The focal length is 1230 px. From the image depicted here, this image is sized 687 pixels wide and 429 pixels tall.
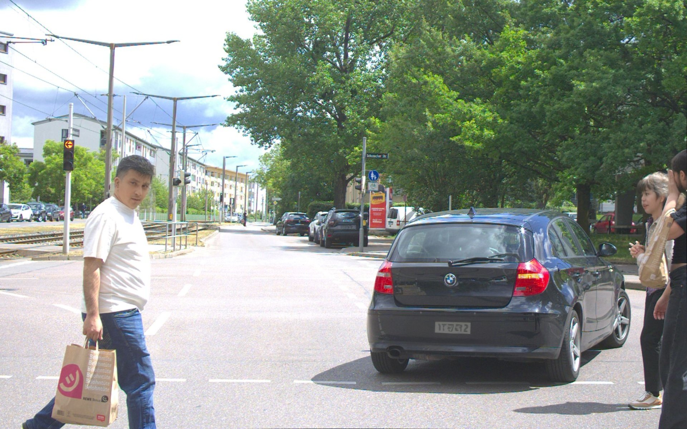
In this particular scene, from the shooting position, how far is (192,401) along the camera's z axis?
908 centimetres

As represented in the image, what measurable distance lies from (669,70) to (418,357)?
29774 mm

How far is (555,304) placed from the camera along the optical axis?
9.44 m

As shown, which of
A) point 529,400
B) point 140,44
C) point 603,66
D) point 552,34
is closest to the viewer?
point 529,400

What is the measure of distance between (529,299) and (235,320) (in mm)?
6497

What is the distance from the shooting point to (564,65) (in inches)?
1695

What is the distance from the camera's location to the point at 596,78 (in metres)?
35.9

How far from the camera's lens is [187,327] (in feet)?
46.7

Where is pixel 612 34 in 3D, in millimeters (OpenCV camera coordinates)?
(8120, -5215, 36712)

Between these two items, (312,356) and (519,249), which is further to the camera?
(312,356)

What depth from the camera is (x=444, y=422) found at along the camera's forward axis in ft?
27.9

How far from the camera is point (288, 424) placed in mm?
8160

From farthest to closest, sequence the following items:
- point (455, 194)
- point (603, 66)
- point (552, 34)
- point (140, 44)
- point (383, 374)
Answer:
point (140, 44) > point (455, 194) > point (552, 34) > point (603, 66) > point (383, 374)

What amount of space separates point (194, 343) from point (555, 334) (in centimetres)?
454

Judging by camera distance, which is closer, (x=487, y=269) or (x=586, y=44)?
(x=487, y=269)

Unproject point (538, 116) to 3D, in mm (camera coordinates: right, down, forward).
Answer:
(6767, -3202, 42048)

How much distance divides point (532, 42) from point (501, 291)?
3672 cm

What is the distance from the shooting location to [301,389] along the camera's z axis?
386 inches

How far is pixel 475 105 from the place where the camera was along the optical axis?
143 ft

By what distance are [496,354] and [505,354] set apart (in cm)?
8

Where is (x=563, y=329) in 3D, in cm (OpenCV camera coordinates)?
(170, 91, 940)

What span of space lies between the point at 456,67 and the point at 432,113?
2731 millimetres
